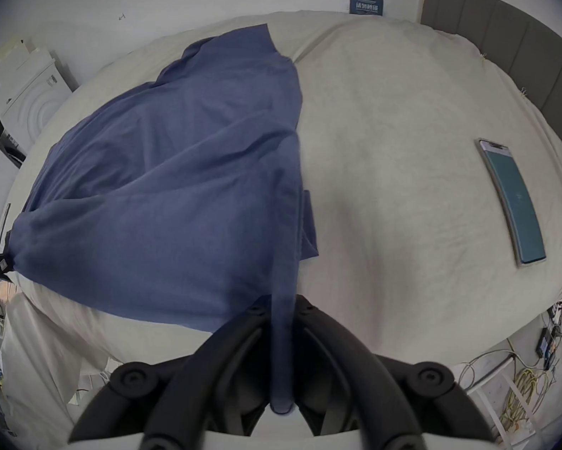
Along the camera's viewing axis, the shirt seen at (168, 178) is 17 cm out.
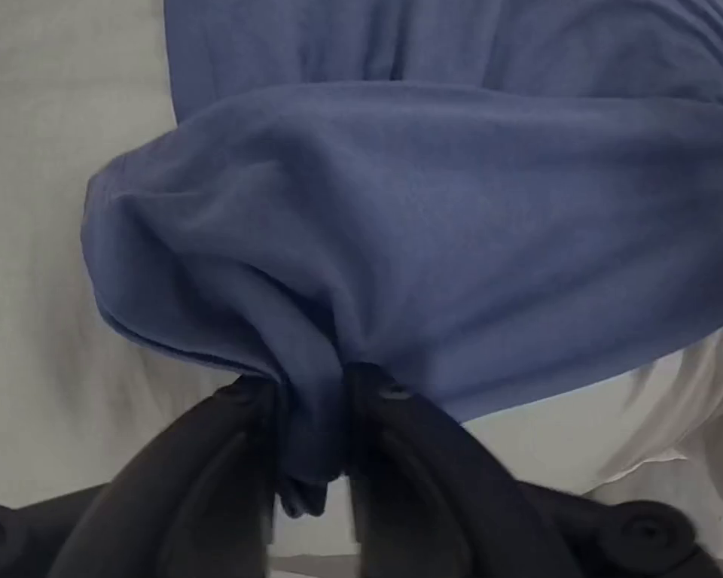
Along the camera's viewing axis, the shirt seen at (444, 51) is 18 cm out.
